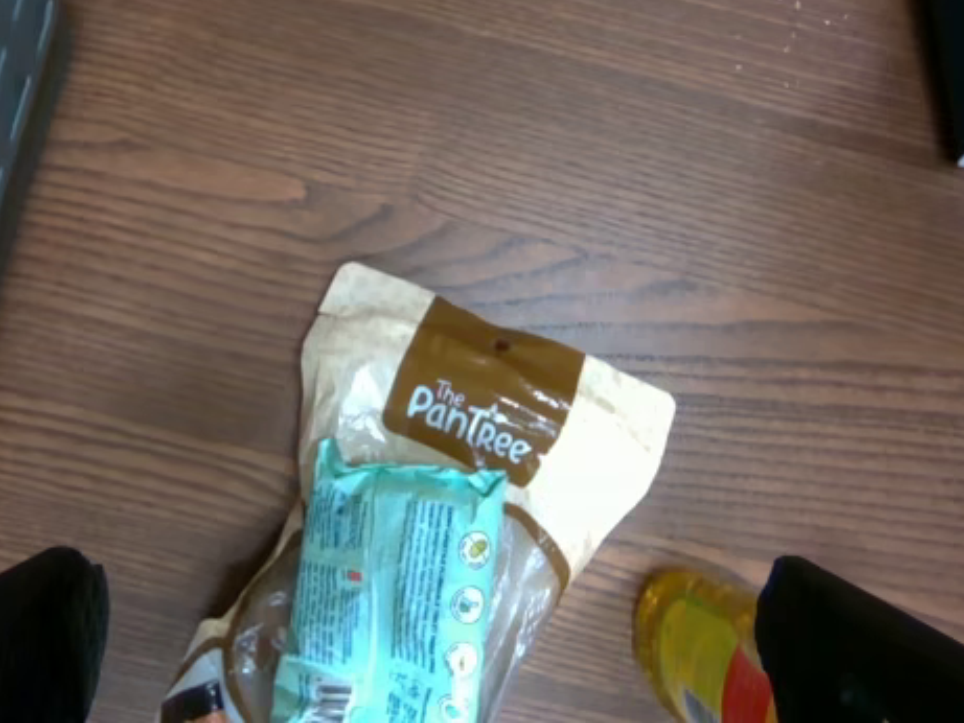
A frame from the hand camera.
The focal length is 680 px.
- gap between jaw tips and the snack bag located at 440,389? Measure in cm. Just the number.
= 17.5
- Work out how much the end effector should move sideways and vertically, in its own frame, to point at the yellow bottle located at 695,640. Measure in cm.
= right 10.4 and down 13.8
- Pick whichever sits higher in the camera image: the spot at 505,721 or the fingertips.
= the fingertips
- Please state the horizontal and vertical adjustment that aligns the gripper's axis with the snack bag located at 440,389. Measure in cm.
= right 0.8 and down 6.1
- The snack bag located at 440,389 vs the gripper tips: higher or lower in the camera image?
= higher
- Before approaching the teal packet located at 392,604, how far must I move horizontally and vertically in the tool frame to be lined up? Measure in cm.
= left 1.0 and down 11.6
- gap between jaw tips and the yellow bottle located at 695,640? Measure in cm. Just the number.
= 20.5
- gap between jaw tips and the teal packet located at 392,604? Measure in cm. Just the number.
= 15.7
